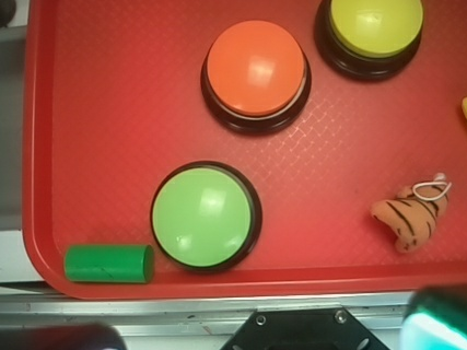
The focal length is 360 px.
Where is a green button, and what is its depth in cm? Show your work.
Pixel: (205, 214)
Edge pixels: (201, 167), (201, 267)
Span in the image = 267 - 167 = 100 px
Physical span ≈ 7.1 cm
Depth = focal length × physical span / span in the image = 360 × 7.1 / 100 = 25.6 cm
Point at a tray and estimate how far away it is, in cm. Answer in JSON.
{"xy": [114, 90], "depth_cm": 29.2}
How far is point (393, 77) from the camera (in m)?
0.295
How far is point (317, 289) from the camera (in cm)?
27.7
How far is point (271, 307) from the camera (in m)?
0.275
